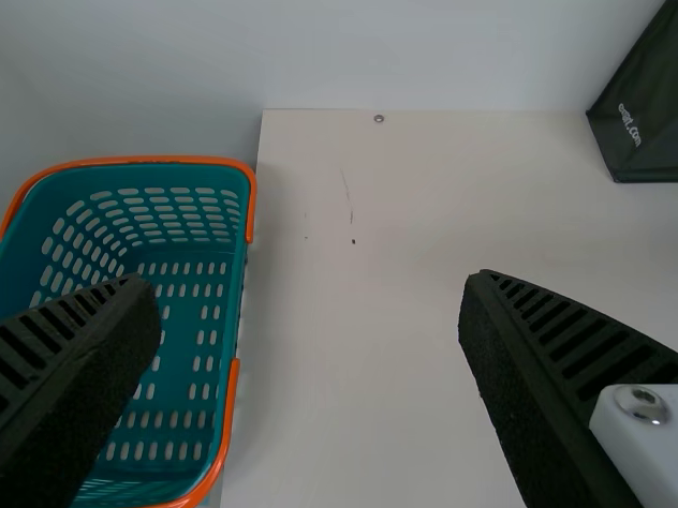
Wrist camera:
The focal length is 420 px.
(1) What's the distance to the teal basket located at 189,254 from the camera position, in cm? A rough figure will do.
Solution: 60 cm
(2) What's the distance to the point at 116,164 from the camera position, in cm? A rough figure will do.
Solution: 49 cm
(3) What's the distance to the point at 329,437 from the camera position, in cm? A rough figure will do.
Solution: 41 cm
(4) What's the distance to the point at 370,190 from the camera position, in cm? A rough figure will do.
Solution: 54 cm
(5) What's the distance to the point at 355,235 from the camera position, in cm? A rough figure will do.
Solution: 51 cm
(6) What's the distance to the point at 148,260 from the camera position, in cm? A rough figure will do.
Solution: 59 cm
